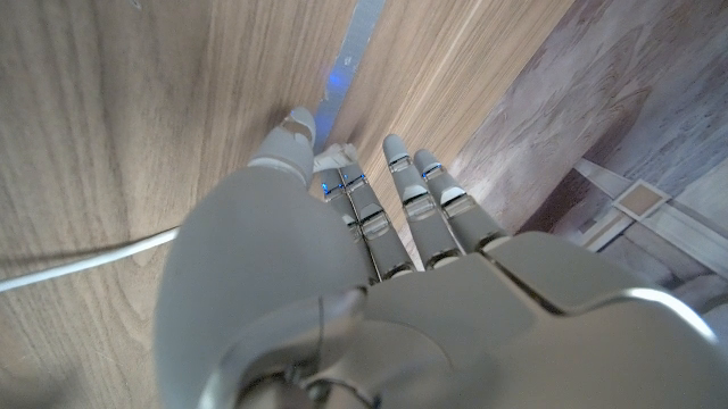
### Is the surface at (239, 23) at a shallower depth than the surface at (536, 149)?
Yes

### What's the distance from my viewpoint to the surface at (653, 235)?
231 mm

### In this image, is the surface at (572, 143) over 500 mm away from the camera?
No

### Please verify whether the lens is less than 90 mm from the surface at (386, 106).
No

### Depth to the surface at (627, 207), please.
243 mm

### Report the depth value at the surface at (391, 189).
327 mm

